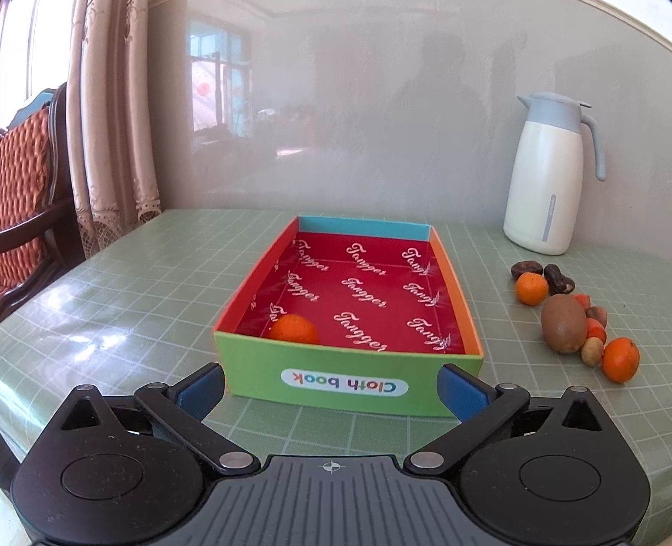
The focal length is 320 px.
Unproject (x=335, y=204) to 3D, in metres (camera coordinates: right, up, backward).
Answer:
(-0.001, 0.132, -0.621)

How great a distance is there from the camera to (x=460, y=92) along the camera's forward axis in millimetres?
485

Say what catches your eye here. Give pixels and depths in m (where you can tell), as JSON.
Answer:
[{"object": "shallow cardboard box", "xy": [347, 381], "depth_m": 0.186}, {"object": "brown kiwi", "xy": [564, 329], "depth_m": 0.232}, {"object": "orange cushion", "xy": [15, 183]}, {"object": "white thermos jug", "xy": [546, 174], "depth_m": 0.405}]

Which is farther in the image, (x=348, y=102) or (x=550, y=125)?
(x=348, y=102)

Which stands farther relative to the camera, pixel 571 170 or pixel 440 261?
pixel 571 170

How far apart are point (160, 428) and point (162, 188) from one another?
74.3cm

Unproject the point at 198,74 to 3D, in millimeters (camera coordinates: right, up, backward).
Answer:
(-285, 420, -546)

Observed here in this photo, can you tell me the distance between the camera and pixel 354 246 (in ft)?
1.298

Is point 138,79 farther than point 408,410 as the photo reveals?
Yes

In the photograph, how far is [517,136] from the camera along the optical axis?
1.620ft

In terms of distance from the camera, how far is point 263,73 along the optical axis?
0.532m

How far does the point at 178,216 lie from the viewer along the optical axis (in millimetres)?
585

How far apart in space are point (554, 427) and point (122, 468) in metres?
0.101

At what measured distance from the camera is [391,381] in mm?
182

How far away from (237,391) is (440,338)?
0.173 meters

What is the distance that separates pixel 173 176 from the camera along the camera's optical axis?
654 mm

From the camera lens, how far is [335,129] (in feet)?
1.837

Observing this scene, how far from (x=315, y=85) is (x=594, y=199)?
23.24 inches
